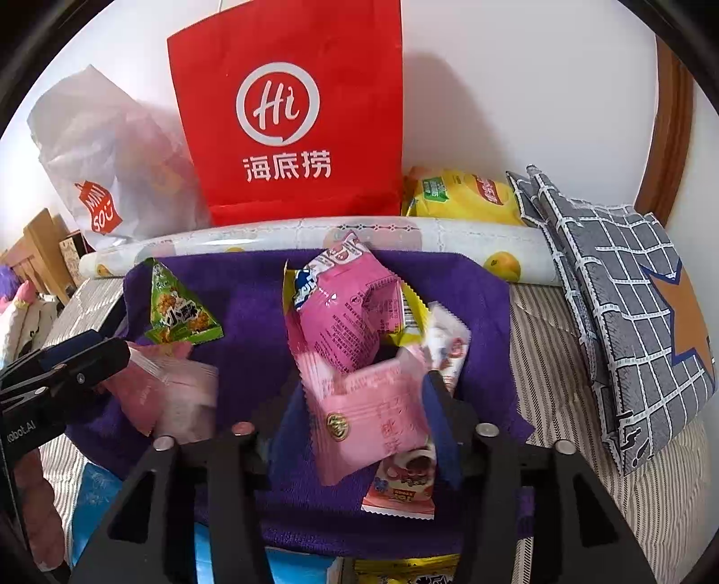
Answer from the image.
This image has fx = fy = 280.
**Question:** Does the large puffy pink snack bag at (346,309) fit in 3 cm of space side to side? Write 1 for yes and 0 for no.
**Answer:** 0

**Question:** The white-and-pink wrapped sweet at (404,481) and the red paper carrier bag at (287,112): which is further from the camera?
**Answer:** red paper carrier bag

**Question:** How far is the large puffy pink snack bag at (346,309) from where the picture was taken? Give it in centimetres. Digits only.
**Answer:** 14.6

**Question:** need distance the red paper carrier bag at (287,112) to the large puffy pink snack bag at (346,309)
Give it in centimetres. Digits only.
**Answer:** 18.8

